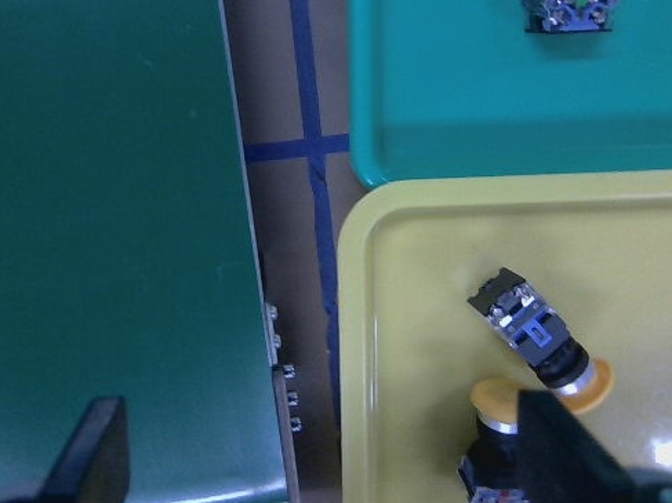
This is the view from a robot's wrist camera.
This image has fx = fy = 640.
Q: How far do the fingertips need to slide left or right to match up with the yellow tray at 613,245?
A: Compared with the fingertips, the yellow tray at 613,245 sits off to the side by 18.2 cm to the right.
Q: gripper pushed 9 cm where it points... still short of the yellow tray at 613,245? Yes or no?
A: yes
